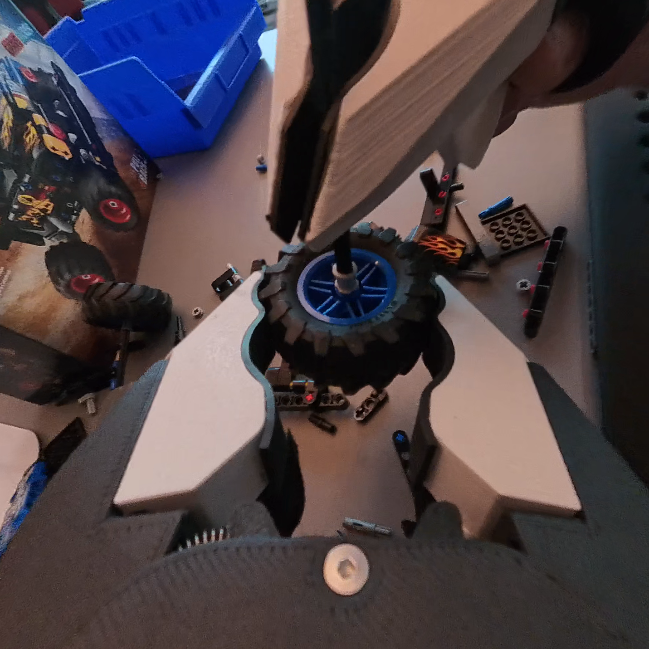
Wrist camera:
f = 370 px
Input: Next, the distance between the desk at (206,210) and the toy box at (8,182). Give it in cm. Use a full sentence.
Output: The straight-line distance between the desk at (206,210) and the toy box at (8,182) is 14.1 centimetres.
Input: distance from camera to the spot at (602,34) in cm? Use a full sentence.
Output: In camera coordinates, the spot at (602,34) has a depth of 8.1 centimetres.
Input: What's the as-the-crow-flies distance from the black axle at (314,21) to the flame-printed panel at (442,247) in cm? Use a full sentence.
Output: The black axle at (314,21) and the flame-printed panel at (442,247) are 17.3 centimetres apart.
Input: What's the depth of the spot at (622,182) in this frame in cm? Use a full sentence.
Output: The z-distance from the camera to the spot at (622,182) is 18.7 centimetres.
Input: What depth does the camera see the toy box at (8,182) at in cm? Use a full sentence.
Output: In this image, the depth of the toy box at (8,182) is roughly 25.4 centimetres.
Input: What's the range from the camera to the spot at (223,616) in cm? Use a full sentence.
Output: From the lens, the spot at (223,616) is about 4.7 centimetres away.
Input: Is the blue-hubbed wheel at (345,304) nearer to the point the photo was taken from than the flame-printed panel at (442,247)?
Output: yes
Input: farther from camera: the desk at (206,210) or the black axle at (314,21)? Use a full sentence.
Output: In this photo, of the desk at (206,210) and the black axle at (314,21), the more distant one is the desk.
